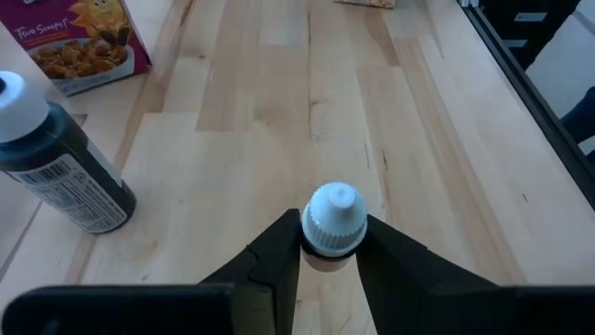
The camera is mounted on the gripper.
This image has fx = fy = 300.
Question: which way to nudge the arm for the dark bottle at x=60, y=159, left or right
Tell me briefly.
Answer: Left!

Question: What is the fingertip distance to the small white-capped bottle at x=334, y=221? Answer in a sentence.
Answer: That's about 0.031 m.

Question: Report the dark bottle at x=60, y=159's offset above or below the gripper's aim line in the tool frame. Answer in a sentence.
Answer: Move 0.015 m up.

Question: Report the distance the dark bottle at x=60, y=159 lies ahead of the fingertips along the gripper's heading. Tell me briefly.
Answer: Estimated 0.029 m.

